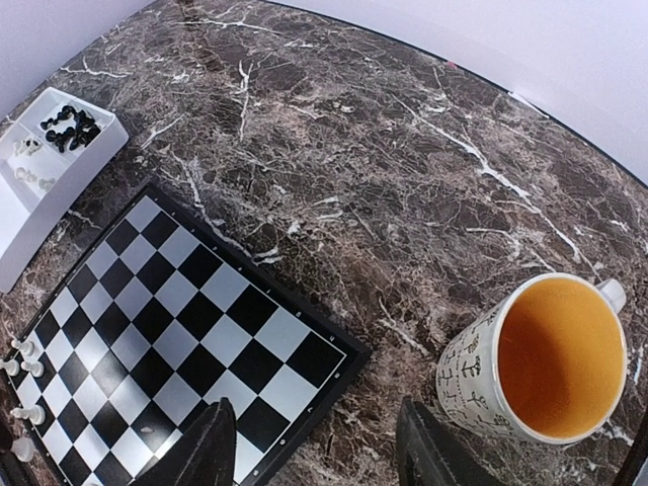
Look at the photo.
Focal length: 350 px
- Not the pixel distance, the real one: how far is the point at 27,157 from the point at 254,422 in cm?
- The point at 27,157 and the point at 254,422 are 54 centimeters apart.
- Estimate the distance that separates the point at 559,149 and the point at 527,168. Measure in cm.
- Measured in 3D, the distance from the point at 559,149 to the point at 527,168 is 7 centimeters.
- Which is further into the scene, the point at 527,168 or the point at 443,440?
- Comparing how far the point at 527,168 and the point at 443,440 are from the camera, the farther is the point at 527,168.
